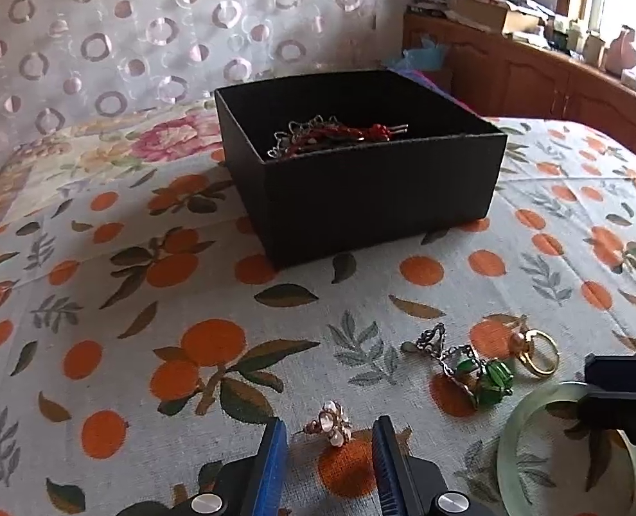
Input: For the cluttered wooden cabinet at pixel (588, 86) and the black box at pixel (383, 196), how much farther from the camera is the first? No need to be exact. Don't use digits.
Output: Ninety-one centimetres
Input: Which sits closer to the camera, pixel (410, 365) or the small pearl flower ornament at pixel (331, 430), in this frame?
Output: The small pearl flower ornament at pixel (331, 430)
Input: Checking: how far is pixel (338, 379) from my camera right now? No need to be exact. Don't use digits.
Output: Fourteen centimetres
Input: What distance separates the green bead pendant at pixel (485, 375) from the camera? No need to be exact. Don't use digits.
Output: Thirteen centimetres
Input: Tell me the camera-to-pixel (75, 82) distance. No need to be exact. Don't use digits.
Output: One hundred fifty-five centimetres
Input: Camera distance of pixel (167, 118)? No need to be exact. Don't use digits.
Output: One hundred thirteen centimetres
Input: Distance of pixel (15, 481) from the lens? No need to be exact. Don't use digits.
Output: Ten centimetres
